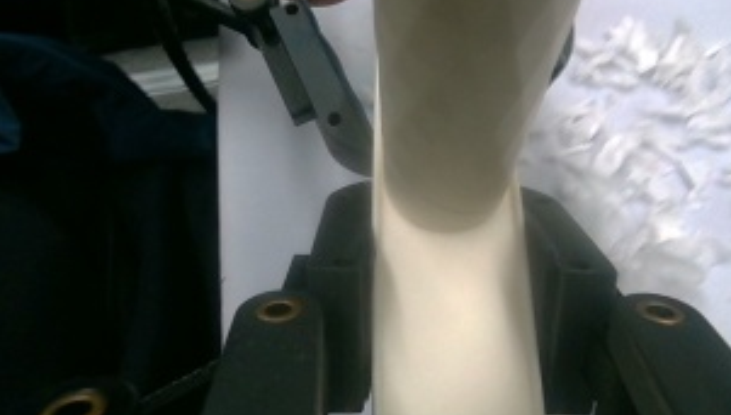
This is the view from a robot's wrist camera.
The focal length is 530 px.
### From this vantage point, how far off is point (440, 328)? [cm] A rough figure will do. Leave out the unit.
8

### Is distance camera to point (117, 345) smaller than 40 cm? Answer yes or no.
yes

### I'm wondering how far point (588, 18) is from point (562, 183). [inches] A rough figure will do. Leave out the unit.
5

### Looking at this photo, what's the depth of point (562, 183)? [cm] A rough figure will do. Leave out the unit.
23

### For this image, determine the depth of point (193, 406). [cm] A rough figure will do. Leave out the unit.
7

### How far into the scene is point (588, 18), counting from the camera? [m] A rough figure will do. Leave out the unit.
0.31

